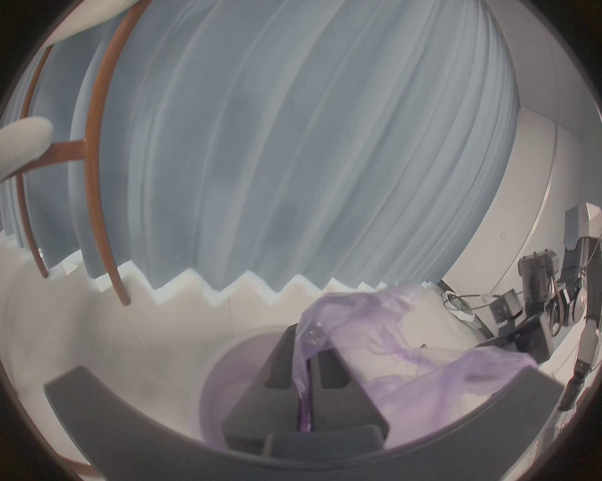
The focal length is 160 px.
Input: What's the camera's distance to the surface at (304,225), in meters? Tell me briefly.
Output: It's roughly 0.423 m from the lens.
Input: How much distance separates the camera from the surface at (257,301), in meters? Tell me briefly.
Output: Maybe 0.505 m.
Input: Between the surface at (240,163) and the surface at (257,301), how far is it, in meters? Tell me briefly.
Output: Approximately 0.414 m.
